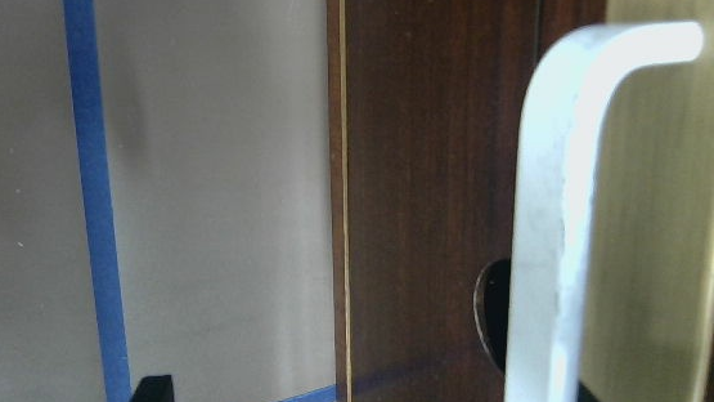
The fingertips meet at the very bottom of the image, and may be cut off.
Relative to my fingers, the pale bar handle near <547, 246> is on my right.
